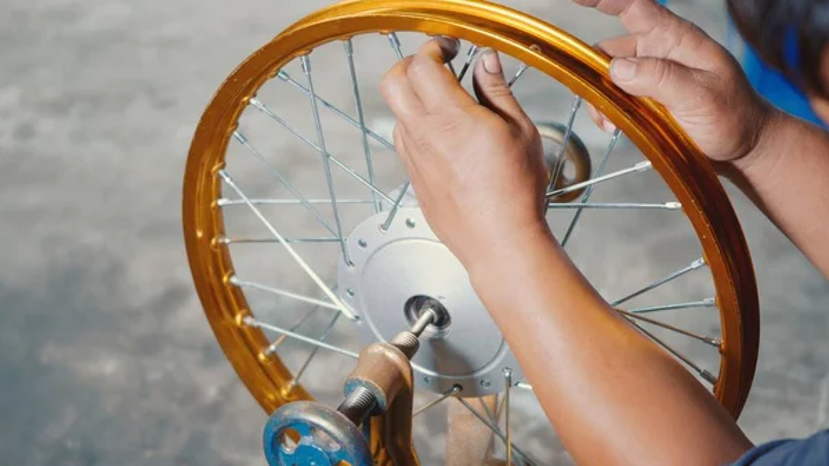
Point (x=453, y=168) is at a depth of 88.3 centimetres.
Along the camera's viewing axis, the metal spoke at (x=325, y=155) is 108.5 centimetres out.
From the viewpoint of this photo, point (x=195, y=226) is 113.3 centimetres away.
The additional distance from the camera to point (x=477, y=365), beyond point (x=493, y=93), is 16.4 centimetres.
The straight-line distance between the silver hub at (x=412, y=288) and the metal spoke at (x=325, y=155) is 11.4 centimetres.
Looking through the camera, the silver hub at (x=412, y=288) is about 106.9 centimetres away.
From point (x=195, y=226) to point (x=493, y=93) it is 30.7 centimetres.
